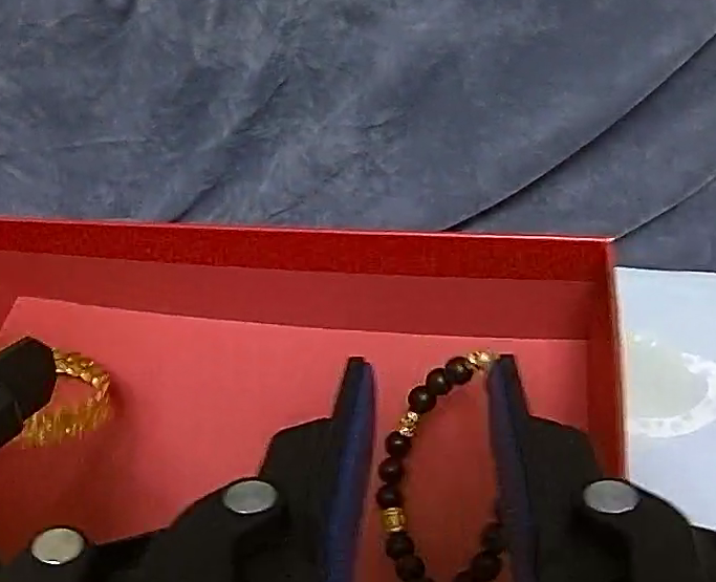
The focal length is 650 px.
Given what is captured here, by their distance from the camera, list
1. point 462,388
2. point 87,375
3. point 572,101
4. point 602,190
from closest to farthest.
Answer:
1. point 462,388
2. point 87,375
3. point 572,101
4. point 602,190

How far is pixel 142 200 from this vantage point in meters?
0.798

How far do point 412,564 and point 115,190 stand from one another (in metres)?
0.752

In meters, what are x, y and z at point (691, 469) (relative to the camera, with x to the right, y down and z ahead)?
(0.097, 0.056, 0.169)

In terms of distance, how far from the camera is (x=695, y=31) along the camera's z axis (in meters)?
0.484

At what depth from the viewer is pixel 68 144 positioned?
0.778 meters

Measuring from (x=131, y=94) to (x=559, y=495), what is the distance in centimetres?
72.7

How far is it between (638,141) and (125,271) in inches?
19.91

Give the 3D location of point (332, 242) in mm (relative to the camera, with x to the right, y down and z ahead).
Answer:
(-7, -14, 186)

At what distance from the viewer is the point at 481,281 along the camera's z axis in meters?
0.185

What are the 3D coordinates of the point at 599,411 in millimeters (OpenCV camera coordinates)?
(63, 33, 162)

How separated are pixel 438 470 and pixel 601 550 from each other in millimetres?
112

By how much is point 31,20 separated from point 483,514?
2.450ft

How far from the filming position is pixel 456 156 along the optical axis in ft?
2.027

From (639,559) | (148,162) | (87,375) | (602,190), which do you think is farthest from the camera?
(148,162)

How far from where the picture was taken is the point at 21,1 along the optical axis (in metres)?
0.640

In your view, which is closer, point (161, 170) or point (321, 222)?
point (321, 222)

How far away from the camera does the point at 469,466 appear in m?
0.183

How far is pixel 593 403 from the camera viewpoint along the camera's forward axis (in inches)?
6.72

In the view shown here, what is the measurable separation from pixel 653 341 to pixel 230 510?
0.533ft

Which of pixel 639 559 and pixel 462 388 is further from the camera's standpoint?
pixel 462 388

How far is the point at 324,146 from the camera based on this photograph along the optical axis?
65.7 centimetres

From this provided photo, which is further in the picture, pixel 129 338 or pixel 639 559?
pixel 129 338
